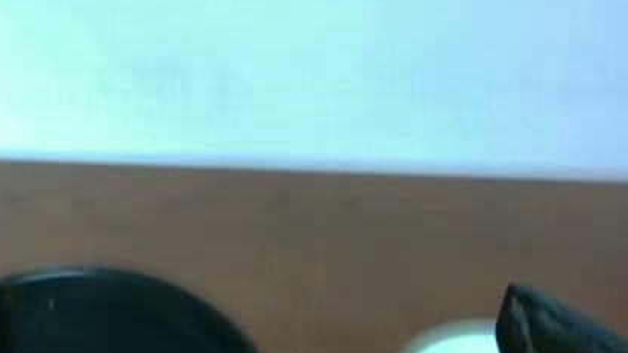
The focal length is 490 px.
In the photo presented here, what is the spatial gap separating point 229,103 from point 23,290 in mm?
325

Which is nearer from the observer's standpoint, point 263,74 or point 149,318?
point 149,318

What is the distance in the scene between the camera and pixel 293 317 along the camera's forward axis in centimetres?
45.9

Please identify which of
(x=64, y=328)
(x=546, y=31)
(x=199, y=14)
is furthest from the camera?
(x=546, y=31)

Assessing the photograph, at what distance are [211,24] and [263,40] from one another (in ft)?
0.215

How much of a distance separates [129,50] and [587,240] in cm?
58.3

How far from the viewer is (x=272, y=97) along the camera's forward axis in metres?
0.634

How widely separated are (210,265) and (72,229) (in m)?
0.171

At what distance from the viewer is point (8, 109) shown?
60.8 cm

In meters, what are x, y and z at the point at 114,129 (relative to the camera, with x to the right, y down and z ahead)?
(-0.270, -0.063, 0.636)

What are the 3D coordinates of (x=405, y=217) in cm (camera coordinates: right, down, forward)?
(10.7, 4.8, 61.4)

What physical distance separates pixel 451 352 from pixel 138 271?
0.297 m

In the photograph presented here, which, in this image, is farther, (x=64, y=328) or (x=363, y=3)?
(x=363, y=3)

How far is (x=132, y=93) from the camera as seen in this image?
61.0 centimetres

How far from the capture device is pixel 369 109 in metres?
0.659

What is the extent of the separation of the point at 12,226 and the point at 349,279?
382mm

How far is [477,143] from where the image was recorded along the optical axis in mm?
701

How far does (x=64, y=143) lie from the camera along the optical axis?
25.19 inches

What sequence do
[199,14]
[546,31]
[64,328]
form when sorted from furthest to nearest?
[546,31] → [199,14] → [64,328]

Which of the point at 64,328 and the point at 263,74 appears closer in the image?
the point at 64,328

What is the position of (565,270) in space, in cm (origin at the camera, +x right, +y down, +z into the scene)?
(25.9, 9.7, 55.7)

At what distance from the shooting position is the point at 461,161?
2.347ft

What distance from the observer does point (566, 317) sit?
8.5cm
